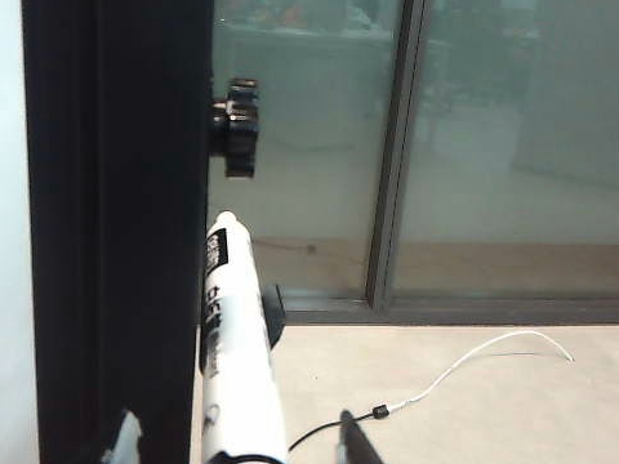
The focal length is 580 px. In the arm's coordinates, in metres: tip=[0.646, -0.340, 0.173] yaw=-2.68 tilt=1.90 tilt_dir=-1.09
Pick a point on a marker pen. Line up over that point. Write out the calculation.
Marker pen: pixel (237, 367)
Going straight down, the gripper lands at: (237, 439)
Error right in the picture ≈ -0.002 m
Error up in the picture ≈ 0.021 m
Picture right, in the arm's axes = (cos(yaw), sin(yaw)) = (cos(-2.68), sin(-2.68)) = (-0.895, -0.445)
Picture up, in the arm's axes = (-sin(yaw), cos(yaw)) = (0.445, -0.895)
Move = error right × picture right + error up × picture up = -0.002 × (-0.895, -0.445) + 0.021 × (0.445, -0.895) = (0.011, -0.018) m
Goal = tip + move = (0.646, -0.340) + (0.011, -0.018) = (0.657, -0.358) m
Distance to move = √(0.011² + (-0.018)²) = 0.021 m
Lined up already (within 0.02 m)? 0.021 ≥ 0.02, so no
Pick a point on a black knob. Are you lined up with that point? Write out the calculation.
Black knob: pixel (237, 125)
Going straight down, the gripper lands at: (237, 439)
Error right in the picture ≈ -0.007 m
Error up in the picture ≈ 0.037 m
Picture right, in the arm's axes = (cos(yaw), sin(yaw)) = (cos(-2.68), sin(-2.68)) = (-0.895, -0.445)
Picture up, in the arm's axes = (-sin(yaw), cos(yaw)) = (0.445, -0.895)
Move = error right × picture right + error up × picture up = -0.007 × (-0.895, -0.445) + 0.037 × (0.445, -0.895) = (0.023, -0.030) m
Goal = tip + move = (0.646, -0.340) + (0.023, -0.030) = (0.669, -0.370) m
Distance to move = √(0.023² + (-0.030)²) = 0.038 m
Lined up (within 0.02 m)? 0.038 ≥ 0.02, so no
